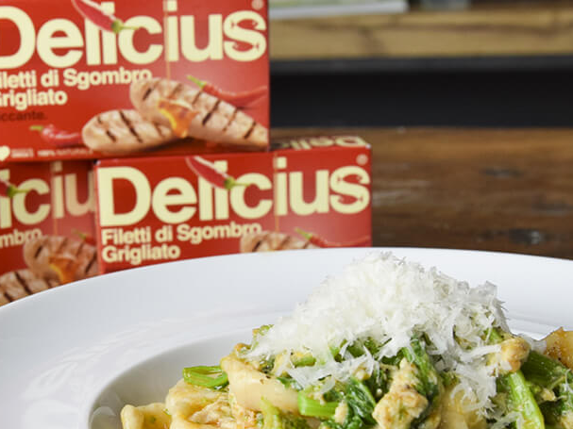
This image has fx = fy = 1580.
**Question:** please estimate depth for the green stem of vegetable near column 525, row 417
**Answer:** 0.423 m

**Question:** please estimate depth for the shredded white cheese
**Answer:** 0.426 m

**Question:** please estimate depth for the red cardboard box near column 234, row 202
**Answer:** 0.588 m

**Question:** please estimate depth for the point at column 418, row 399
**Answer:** 0.409 m

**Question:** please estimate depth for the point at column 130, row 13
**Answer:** 0.575 m

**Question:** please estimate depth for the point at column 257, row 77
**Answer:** 0.585 m

